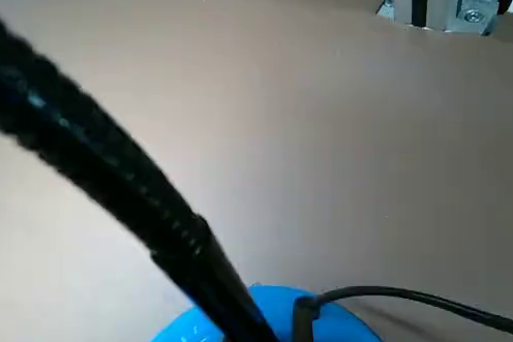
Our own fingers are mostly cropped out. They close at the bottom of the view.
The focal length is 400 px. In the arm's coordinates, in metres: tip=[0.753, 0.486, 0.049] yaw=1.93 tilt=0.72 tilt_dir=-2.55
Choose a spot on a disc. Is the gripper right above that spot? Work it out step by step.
Disc: at (351, 336)
Going straight down, the gripper lands at: (276, 328)
Error right in the image ≈ 0.027 m
Error up in the image ≈ 0.001 m
Image right, in the arm's axes = (cos(yaw), sin(yaw)) = (cos(1.93), sin(1.93)) = (-0.352, 0.936)
Image up, in the arm's axes = (-sin(yaw), cos(yaw)) = (-0.936, -0.352)
Move = error right × image right + error up × image up = 0.027 × (-0.352, 0.936) + 0.001 × (-0.936, -0.352) = (-0.010, 0.025) m
Target = tip + move = (0.753, 0.486) + (-0.010, 0.025) = (0.743, 0.511) m
Length of the move = √((-0.010)² + 0.025²) = 0.027 m
Lined up (within 0.02 m)? 0.027 ≥ 0.02, so no
